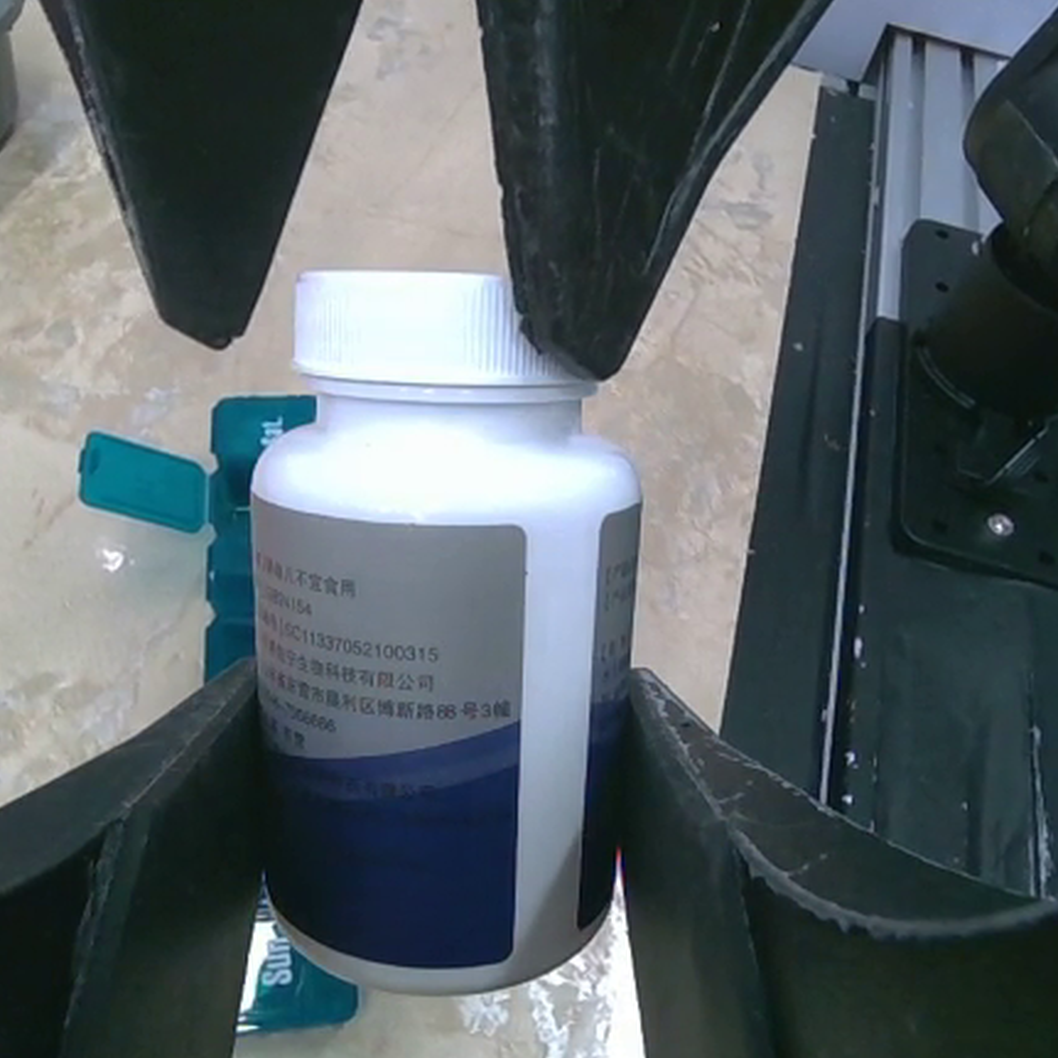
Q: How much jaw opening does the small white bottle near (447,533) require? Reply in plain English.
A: 0.045 metres or so.
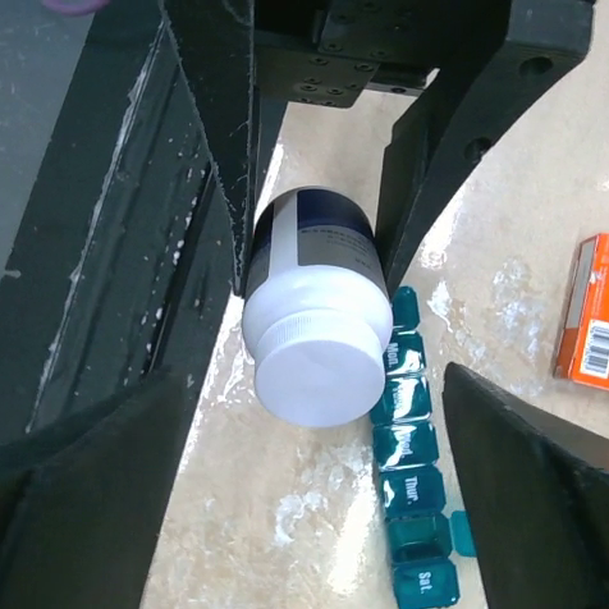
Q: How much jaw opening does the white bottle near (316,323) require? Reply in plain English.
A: 0.046 metres or so.
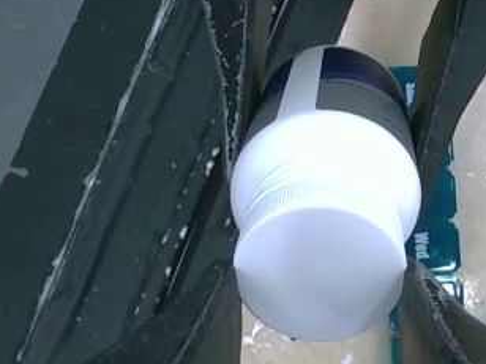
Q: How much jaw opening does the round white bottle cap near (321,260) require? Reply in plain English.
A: 0.036 metres or so.
